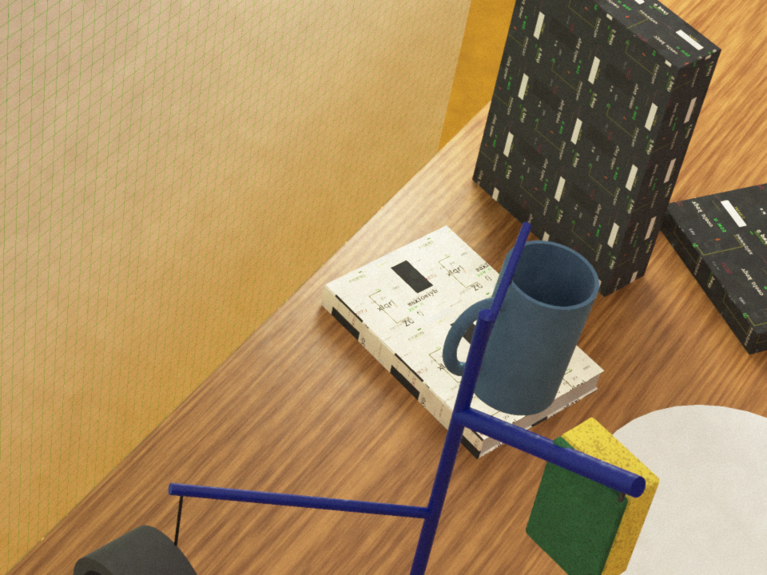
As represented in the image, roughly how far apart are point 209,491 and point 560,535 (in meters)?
0.23

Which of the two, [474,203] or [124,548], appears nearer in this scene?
[124,548]

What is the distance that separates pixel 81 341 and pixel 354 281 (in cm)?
36.6

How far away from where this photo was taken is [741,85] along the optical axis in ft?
6.90

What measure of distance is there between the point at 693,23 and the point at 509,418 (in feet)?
2.17

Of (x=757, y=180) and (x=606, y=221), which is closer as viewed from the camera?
(x=606, y=221)

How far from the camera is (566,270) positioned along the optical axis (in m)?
1.36

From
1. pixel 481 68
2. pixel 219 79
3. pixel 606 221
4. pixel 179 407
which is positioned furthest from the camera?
pixel 481 68

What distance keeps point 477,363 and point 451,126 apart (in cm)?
207.9

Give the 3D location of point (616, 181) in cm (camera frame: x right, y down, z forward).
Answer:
(20.6, -9.4, 176.9)

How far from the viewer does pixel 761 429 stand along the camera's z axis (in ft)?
5.70

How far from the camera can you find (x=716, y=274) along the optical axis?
1849 millimetres

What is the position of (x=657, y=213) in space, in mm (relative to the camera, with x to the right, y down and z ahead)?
(248, -67, 1806)

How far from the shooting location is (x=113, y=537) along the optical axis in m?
1.57

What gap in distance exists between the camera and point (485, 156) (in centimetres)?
190.2

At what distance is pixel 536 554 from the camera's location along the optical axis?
5.331 feet

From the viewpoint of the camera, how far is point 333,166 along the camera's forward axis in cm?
239.1

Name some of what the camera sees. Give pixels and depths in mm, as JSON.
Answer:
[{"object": "sponge", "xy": [590, 508], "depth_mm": 1214}, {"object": "box", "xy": [594, 124], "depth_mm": 1762}]
